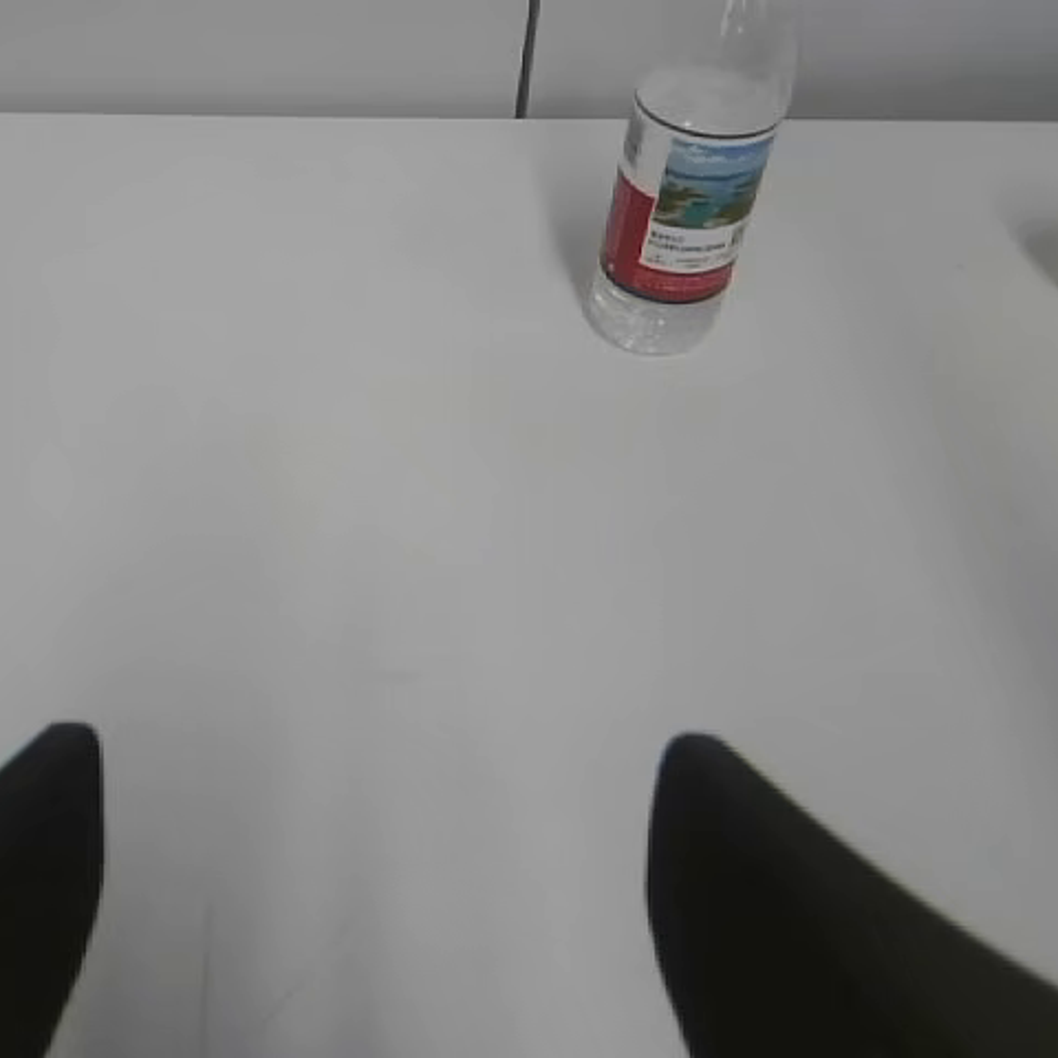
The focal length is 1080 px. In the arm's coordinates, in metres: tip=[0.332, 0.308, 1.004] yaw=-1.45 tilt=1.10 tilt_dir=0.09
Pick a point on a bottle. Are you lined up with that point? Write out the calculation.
Bottle: pixel (684, 210)
Spot straight below the gripper: below the picture
Error right in the picture ~ 0.148 m
Error up in the picture ~ 0.383 m
Picture right, in the arm's axes = (cos(yaw), sin(yaw)) = (cos(-1.45), sin(-1.45)) = (0.121, -0.993)
Picture up, in the arm's axes = (-sin(yaw), cos(yaw)) = (0.993, 0.121)
Move = error right * picture right + error up * picture up = 0.148 * (0.121, -0.993) + 0.383 * (0.993, 0.121) = (0.398, -0.101) m
Target = tip + move = (0.332, 0.308) + (0.398, -0.101) = (0.730, 0.207) m
Length of the move = sqrt(0.398**2 + (-0.101)**2) = 0.411 m
Lined up (within 0.02 m)? 0.411 >= 0.02, so no
